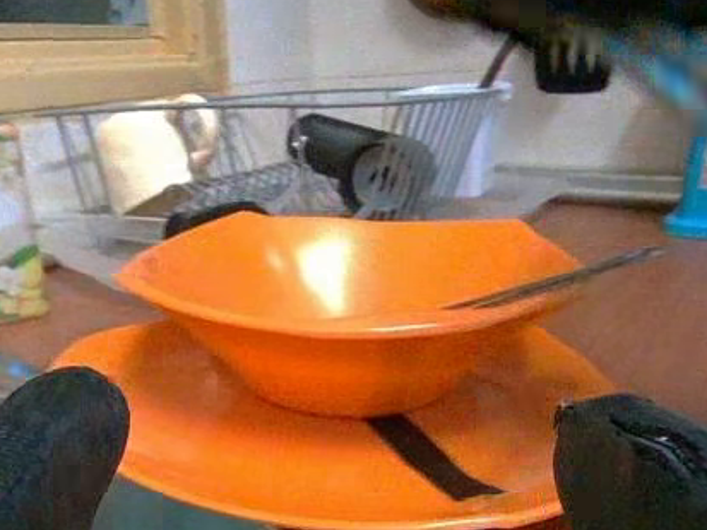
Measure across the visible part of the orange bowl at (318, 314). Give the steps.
Physical span ≈ 12.2 cm
Edge pixels: (164, 310), (532, 320)
Span in pixels = √((532 - 164)² + (320 - 310)²) = 368 px
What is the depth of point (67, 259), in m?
0.50
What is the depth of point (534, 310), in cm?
22.3
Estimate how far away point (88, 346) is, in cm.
31.0
